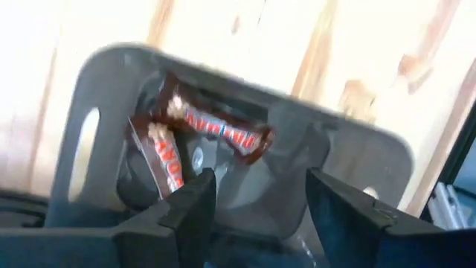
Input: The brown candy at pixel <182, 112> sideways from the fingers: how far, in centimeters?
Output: Left by 5.2 cm
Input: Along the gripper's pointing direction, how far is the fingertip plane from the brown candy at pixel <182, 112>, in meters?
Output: 0.073 m
